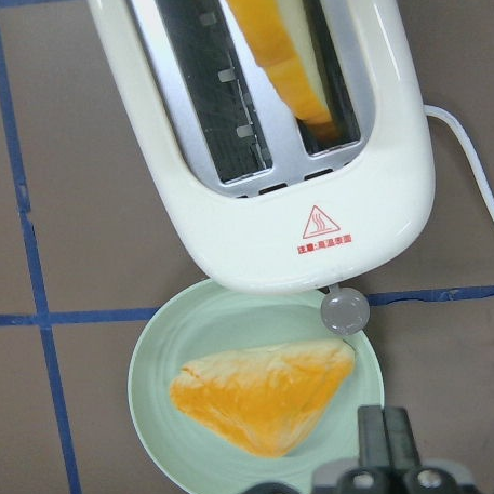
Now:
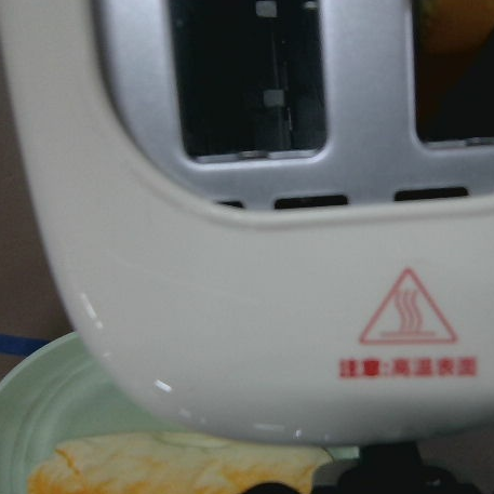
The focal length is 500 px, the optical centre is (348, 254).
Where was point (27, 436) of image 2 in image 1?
[162, 367]
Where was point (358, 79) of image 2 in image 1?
[279, 136]
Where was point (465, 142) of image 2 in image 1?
[327, 150]
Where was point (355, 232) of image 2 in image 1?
[291, 196]
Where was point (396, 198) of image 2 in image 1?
[305, 179]
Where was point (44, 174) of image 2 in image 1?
[171, 199]
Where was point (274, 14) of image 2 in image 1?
[244, 109]
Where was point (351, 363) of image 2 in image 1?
[302, 247]
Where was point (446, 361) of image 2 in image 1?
[338, 238]
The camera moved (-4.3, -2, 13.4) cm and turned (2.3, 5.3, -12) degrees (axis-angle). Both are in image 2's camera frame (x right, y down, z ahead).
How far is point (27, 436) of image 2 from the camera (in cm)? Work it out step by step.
Match in image 1: (162, 367)
Lens distortion: small
Without the rotation = (162, 367) rotated by (-2.3, -5.3, 12) degrees = (83, 345)
Parallax in y = 345 − 436 = -91 px
Pixels from centre = 345 − 254 = 91 px
Depth = (focal length × move down − pixels from centre × move ahead) / parallax = (500 × (-2) − 91 × 13.4) / (-91) = (-1000 − 1219.4) / (-91) = -2219.4 / (-91) = 24.4 cm
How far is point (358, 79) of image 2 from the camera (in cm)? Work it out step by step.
Match in image 1: (279, 136)
Lens distortion: small
Without the rotation = (279, 136) rotated by (-2.3, -5.3, 12) degrees = (257, 139)
Parallax in x = 257 − 358 = -101 px
Pixels from centre = 257 − 348 = -91 px
Depth = (focal length × move right − pixels from centre × move ahead) / parallax = (500 × (-4.3) − (-91) × 13.4) / (-101) = (-2150 − (-1219.4)) / (-101) = -930.6 / (-101) = 9.2 cm
